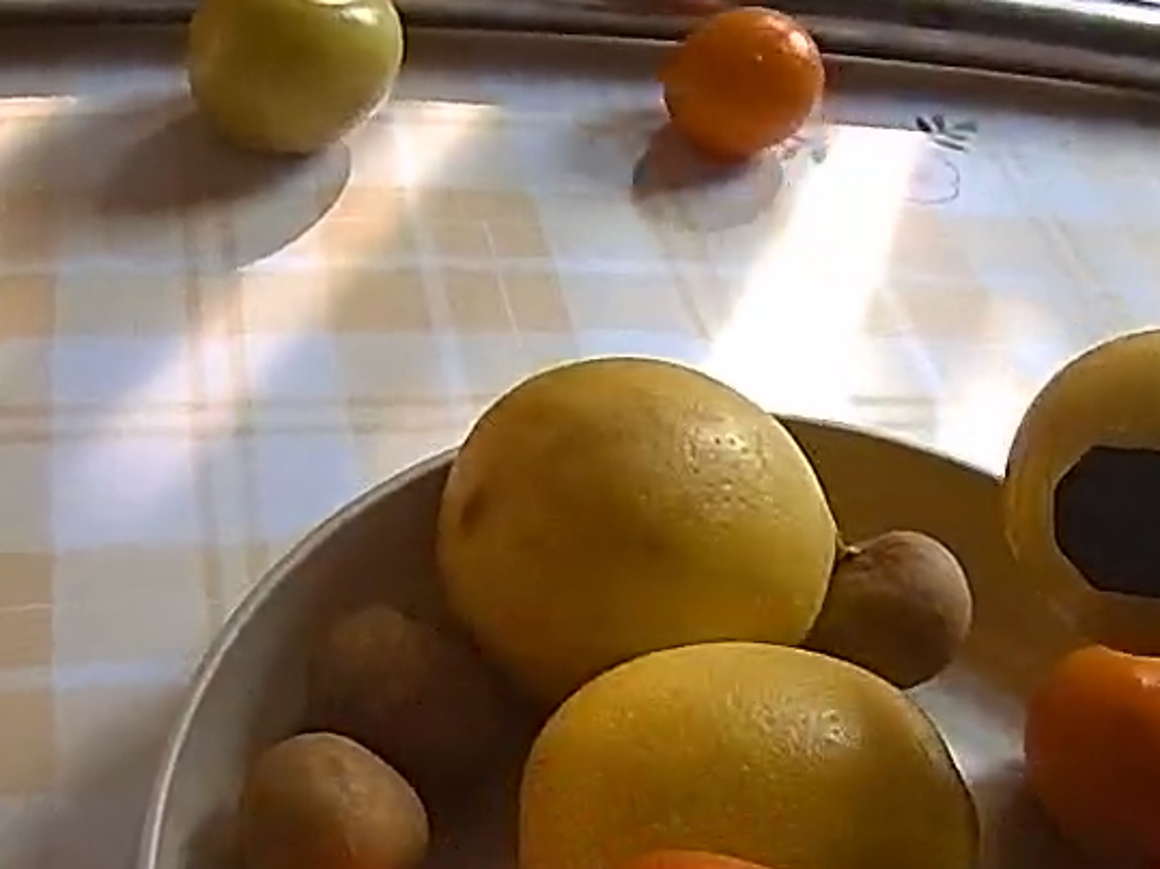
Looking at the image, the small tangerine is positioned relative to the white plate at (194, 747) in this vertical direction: up.
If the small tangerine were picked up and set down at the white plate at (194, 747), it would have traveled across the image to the left.
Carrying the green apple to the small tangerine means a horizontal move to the right in the frame.
